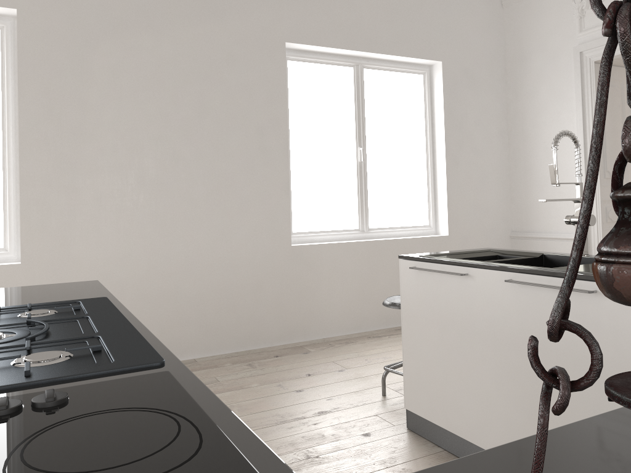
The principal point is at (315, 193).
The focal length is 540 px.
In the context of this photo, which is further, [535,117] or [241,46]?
[535,117]

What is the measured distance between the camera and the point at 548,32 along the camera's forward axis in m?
5.45

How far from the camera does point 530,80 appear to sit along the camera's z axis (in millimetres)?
5657

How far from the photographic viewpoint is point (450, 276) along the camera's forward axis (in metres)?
2.47

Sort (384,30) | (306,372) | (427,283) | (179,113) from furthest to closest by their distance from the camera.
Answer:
(384,30) > (179,113) > (306,372) > (427,283)

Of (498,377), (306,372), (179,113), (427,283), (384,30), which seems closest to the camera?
(498,377)

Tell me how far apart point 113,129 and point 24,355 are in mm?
3295

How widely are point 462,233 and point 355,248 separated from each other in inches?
50.9

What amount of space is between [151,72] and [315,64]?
160cm

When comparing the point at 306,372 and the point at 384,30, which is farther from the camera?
the point at 384,30

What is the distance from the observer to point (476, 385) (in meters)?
2.34

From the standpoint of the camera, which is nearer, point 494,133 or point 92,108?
point 92,108

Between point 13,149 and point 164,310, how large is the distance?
1.60 m

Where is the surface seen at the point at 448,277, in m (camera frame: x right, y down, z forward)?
(0.61, 0.39, 2.49)

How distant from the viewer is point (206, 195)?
4.36 metres

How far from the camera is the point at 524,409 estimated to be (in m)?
2.11

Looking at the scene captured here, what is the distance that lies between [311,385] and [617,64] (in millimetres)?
4159

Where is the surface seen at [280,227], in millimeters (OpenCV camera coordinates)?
(-302, 295, 4645)

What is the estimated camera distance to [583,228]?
0.79ft

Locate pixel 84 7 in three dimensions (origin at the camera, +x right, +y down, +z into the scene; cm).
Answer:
(-170, -136, 399)

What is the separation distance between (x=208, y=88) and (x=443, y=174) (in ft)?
8.32

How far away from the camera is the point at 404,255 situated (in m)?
2.78

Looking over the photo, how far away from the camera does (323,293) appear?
482 cm
